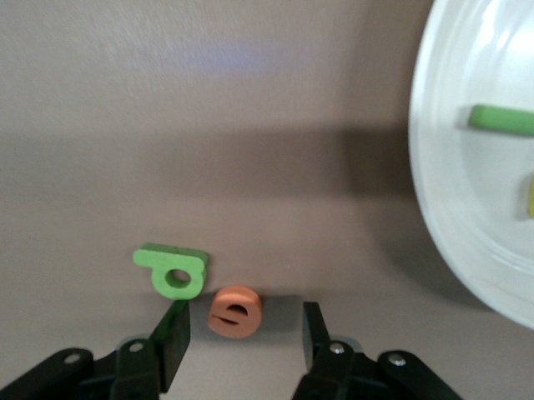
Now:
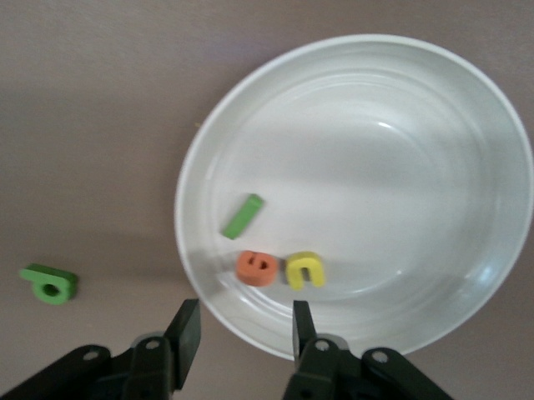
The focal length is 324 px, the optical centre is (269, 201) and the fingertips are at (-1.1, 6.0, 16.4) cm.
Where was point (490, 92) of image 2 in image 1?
out of view
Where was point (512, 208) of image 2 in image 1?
out of view
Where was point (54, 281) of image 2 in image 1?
[181, 263]
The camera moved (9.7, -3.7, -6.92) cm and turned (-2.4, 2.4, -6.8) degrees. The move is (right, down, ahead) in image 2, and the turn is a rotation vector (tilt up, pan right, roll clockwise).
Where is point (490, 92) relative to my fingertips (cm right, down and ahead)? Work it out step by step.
Match in image 1: out of view, so can't triangulate
Depth by eye ≈ 15.7 cm
Right of the camera ≈ 10.9 cm
Down from the camera ≈ -5.3 cm
From the fingertips = (right, down, depth) - fingertips = (10.9, -5.3, 15.7) - (-1.1, 6.0, 16.4) = (12.0, -11.3, -0.7) cm
Is that point where the fingertips would close? no
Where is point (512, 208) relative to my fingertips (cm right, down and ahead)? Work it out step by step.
Match in image 1: out of view, so can't triangulate
Depth by eye ≈ 18.2 cm
Right of the camera ≈ 13.9 cm
Down from the camera ≈ 0.4 cm
From the fingertips = (right, down, depth) - fingertips = (13.9, 0.4, 18.2) - (-1.1, 6.0, 16.4) = (15.0, -5.6, 1.8) cm
Is that point where the fingertips would close? no
